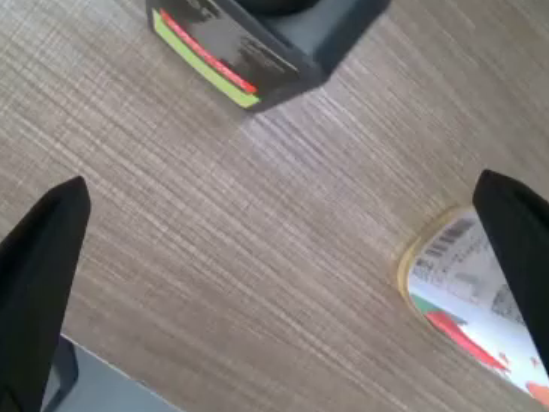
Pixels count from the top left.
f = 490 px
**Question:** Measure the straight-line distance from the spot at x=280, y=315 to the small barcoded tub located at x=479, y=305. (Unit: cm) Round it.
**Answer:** Best guess: 8 centimeters.

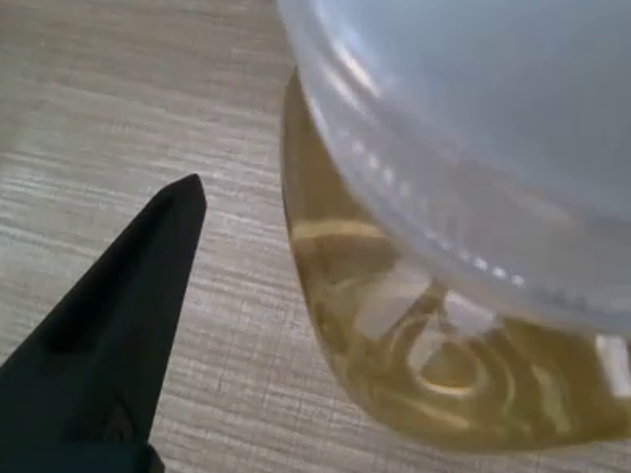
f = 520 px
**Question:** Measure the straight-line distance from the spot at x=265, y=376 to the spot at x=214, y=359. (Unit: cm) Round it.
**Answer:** Best guess: 2 centimeters.

